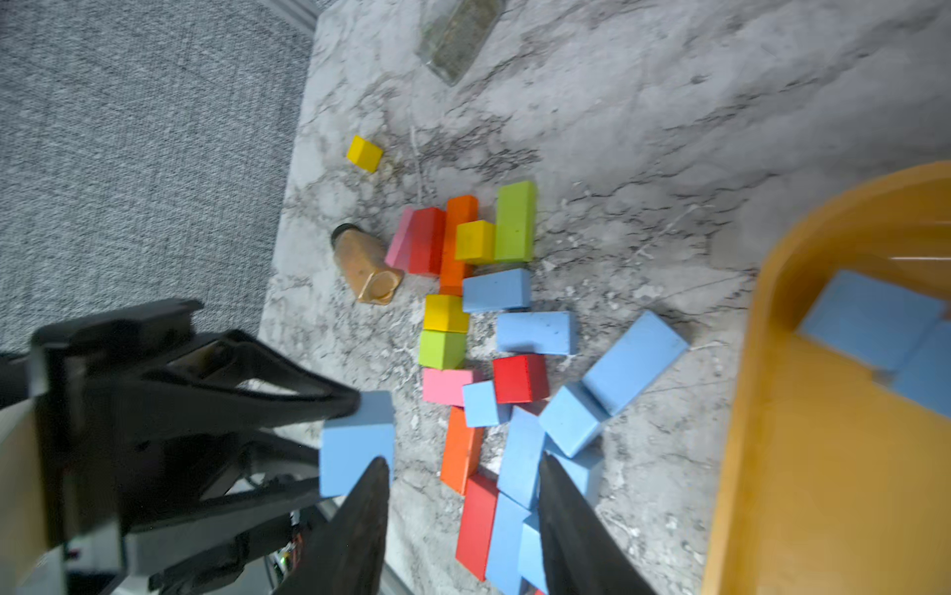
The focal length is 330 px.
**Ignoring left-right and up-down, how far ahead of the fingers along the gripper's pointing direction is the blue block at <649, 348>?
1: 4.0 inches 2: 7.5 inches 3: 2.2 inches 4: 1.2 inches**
1

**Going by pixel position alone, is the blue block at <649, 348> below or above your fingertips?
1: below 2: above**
2

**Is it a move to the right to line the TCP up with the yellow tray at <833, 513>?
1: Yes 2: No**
1

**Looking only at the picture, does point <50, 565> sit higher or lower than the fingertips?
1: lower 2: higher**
1

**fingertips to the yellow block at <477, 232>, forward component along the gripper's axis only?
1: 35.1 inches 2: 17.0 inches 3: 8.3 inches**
3

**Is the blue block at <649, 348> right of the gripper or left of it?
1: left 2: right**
2

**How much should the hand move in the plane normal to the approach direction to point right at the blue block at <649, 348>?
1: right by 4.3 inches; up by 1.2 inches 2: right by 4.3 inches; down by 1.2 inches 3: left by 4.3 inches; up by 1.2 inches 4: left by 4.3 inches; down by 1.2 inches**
2

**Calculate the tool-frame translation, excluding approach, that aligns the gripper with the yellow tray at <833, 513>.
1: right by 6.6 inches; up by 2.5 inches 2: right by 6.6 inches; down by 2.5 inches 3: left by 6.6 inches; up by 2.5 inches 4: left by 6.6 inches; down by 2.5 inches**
2

